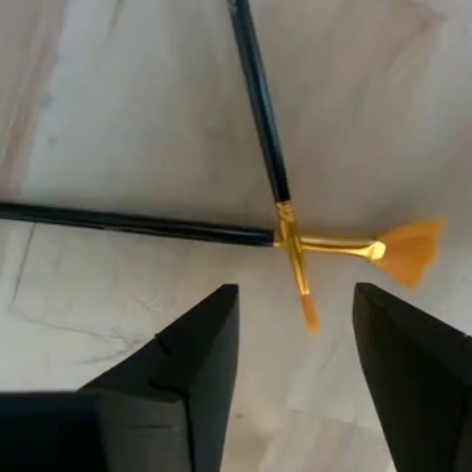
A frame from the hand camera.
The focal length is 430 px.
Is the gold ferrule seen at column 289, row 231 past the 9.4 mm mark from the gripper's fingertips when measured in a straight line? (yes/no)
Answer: yes
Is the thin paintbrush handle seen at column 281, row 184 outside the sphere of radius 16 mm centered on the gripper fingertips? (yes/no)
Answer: yes
